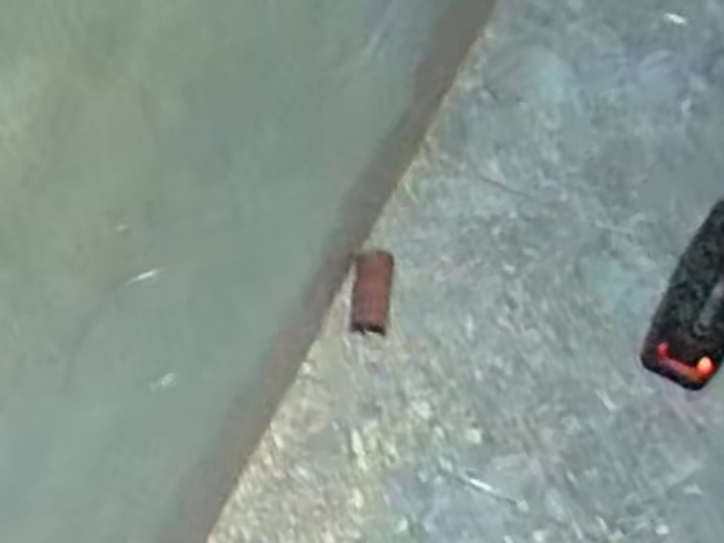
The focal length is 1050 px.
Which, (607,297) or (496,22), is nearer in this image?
(607,297)

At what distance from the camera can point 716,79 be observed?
1.53m

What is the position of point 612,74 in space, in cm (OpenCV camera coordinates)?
(36.6, -28.9, 156.7)

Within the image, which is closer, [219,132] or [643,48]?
[219,132]

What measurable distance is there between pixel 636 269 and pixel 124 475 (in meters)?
0.81

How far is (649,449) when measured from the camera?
1250mm

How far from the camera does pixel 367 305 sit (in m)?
1.32

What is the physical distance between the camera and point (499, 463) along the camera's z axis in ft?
4.04

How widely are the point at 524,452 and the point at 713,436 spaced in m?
0.24

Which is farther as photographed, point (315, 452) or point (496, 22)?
point (496, 22)

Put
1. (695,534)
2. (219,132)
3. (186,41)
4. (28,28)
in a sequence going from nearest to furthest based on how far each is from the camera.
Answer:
1. (28,28)
2. (186,41)
3. (219,132)
4. (695,534)

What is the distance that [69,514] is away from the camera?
721 millimetres

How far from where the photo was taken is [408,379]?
1.28 metres

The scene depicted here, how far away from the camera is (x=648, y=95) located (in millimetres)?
1557

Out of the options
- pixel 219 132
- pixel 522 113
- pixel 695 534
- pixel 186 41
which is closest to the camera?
pixel 186 41

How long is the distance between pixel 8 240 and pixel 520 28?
1.23 metres

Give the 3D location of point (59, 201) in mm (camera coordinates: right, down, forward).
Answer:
(-144, -33, 496)

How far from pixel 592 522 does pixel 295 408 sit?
0.37 meters

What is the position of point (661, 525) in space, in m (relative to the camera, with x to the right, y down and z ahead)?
(0.342, 0.292, 1.210)

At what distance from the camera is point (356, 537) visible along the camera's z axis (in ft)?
3.83

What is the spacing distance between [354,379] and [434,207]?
26.1cm

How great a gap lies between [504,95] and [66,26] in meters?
1.14

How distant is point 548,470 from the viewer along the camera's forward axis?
1.23 m
